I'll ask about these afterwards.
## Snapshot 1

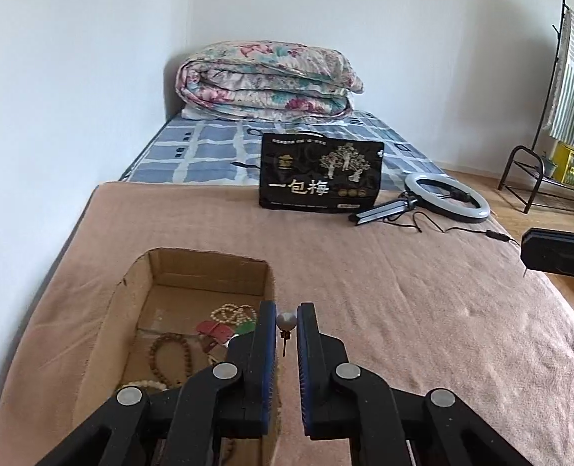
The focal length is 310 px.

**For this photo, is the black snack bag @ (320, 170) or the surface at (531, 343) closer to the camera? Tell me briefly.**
That's the surface at (531, 343).

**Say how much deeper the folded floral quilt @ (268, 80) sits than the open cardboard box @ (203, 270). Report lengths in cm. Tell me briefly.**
By about 70.7 centimeters.

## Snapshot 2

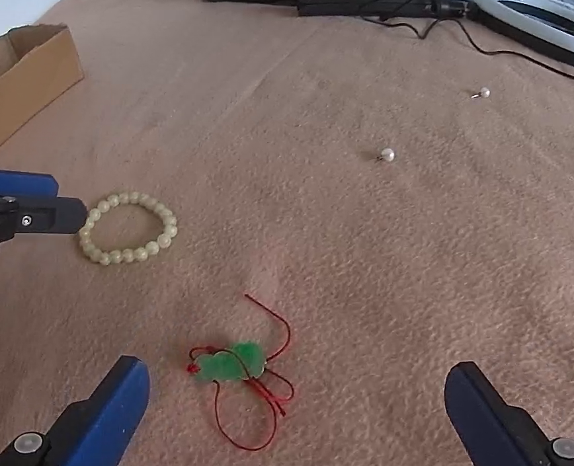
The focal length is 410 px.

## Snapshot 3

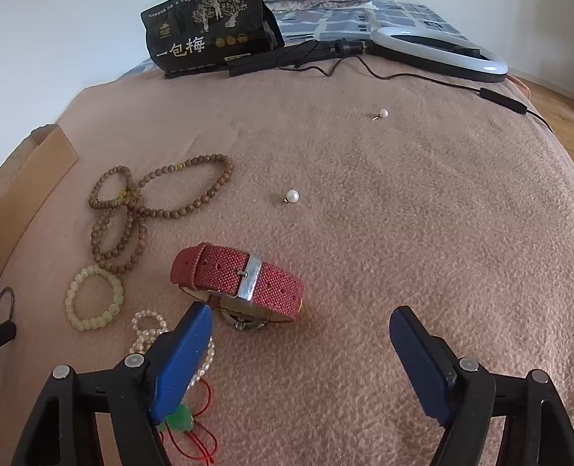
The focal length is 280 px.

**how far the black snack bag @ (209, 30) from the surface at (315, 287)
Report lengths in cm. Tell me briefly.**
Close to 42.4 centimeters.

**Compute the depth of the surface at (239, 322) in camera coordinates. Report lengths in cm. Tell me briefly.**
Somewhere near 14.5 centimeters.

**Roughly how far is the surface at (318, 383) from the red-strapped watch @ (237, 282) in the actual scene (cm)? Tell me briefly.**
It comes to 6.5 centimeters.

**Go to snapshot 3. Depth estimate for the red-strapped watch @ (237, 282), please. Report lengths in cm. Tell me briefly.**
Roughly 10.5 centimeters from the viewpoint.

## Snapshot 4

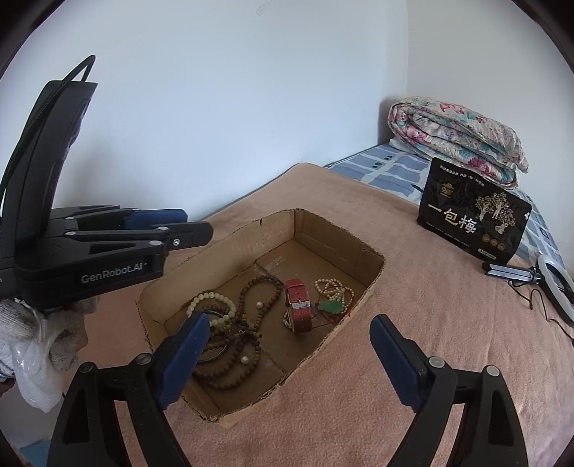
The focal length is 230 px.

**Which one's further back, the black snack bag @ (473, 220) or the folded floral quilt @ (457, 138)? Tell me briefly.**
The folded floral quilt is more distant.

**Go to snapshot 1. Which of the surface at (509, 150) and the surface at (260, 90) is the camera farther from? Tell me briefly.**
I'd go with the surface at (509, 150).

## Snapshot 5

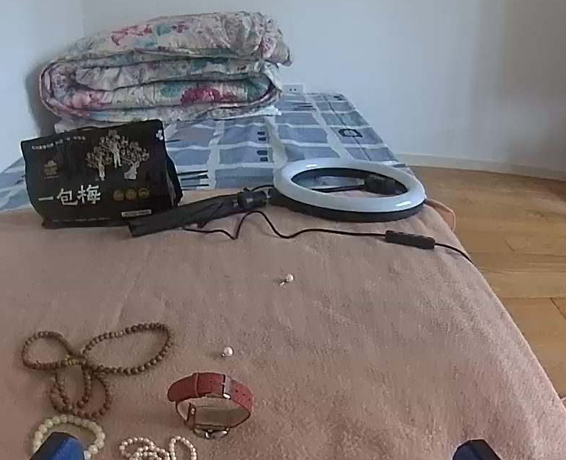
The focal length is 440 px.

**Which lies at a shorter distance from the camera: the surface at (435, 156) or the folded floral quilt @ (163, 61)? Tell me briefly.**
Going with the folded floral quilt @ (163, 61).

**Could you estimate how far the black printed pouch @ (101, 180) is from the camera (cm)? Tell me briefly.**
Roughly 61.5 centimeters.

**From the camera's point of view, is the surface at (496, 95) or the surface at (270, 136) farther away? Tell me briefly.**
The surface at (496, 95).

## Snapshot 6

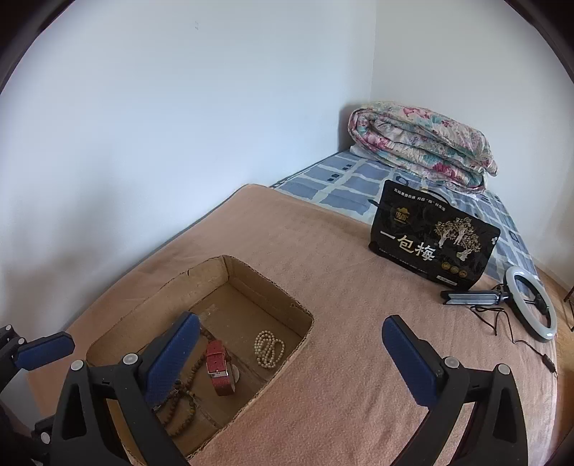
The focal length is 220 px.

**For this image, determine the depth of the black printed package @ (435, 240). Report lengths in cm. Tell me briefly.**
Close to 32.8 centimeters.

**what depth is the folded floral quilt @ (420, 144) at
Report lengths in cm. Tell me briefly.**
It's about 77.4 centimeters away.

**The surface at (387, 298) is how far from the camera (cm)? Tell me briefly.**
Roughly 33.2 centimeters from the viewpoint.

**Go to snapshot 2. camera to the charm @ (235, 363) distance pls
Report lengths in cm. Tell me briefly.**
Around 17.0 centimeters.

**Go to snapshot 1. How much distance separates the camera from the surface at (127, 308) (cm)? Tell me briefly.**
Roughly 31.8 centimeters from the viewpoint.

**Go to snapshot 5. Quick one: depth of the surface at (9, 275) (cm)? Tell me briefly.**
Roughly 52.4 centimeters.

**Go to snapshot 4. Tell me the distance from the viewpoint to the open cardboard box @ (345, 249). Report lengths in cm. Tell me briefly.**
It's 30.1 centimeters away.

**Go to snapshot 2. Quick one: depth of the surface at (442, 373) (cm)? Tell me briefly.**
Roughly 16.2 centimeters from the viewpoint.

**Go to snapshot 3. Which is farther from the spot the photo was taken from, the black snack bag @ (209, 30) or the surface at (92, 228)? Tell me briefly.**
The black snack bag @ (209, 30) is deeper.

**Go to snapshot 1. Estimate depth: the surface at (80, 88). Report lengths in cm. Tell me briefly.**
Its depth is about 43.5 centimeters.

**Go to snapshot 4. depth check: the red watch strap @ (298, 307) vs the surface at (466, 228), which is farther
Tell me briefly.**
The surface at (466, 228) is the more distant one.

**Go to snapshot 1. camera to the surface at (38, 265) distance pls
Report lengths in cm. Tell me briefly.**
35.6 centimeters.

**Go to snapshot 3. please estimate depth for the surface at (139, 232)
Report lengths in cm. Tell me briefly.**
Looks like 19.3 centimeters.

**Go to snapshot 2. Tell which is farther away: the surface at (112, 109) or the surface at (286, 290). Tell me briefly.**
My answer is the surface at (112, 109).

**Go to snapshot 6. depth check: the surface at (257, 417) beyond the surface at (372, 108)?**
No.

